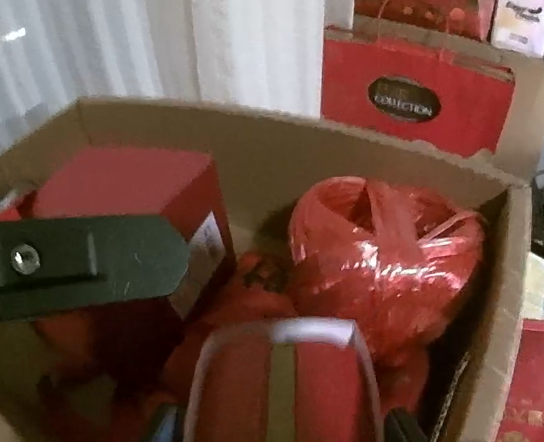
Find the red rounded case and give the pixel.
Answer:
(281,420)

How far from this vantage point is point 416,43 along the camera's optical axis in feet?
1.857

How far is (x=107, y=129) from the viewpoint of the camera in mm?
344

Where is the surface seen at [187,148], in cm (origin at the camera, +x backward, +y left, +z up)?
(-30.7, 6.6, 5.9)

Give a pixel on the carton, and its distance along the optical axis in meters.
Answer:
(139, 187), 0.219 meters

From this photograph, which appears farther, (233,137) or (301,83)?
(301,83)

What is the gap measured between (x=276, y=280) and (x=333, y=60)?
45.9 centimetres

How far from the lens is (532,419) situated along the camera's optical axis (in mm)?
181

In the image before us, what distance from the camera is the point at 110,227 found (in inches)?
3.06

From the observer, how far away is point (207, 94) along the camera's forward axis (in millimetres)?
406

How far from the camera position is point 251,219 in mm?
319

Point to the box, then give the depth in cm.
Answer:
(499, 291), 13.8 cm

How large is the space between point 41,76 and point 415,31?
538 mm

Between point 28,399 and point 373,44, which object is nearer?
point 28,399

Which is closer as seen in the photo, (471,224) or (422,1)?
(471,224)

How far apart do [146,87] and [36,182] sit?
0.482ft

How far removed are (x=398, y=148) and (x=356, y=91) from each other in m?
0.440

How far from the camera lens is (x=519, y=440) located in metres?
0.173

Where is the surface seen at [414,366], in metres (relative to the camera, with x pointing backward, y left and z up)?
(-0.204, -0.081, -0.080)

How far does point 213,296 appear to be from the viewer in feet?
0.868
